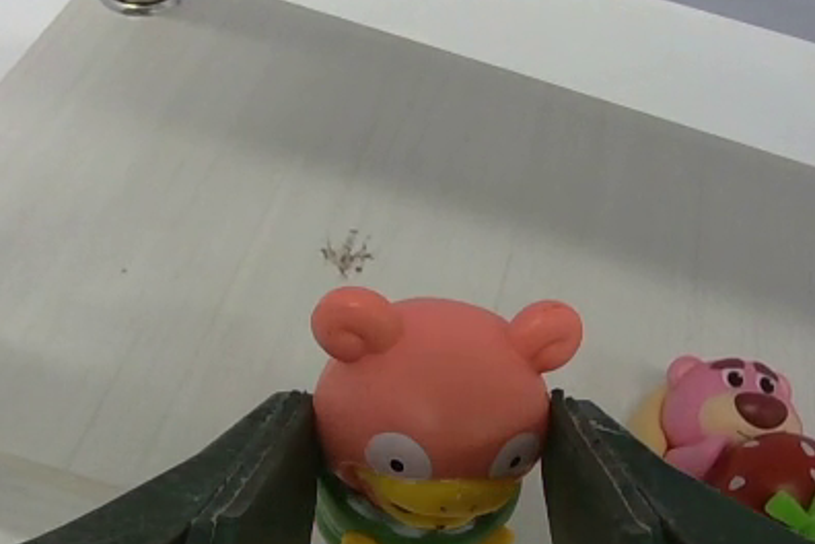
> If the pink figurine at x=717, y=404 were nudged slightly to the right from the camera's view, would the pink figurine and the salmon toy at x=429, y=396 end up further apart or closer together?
Further apart.
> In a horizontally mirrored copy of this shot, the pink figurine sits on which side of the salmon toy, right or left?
Left.
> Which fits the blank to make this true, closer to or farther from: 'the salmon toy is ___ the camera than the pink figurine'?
Closer to.
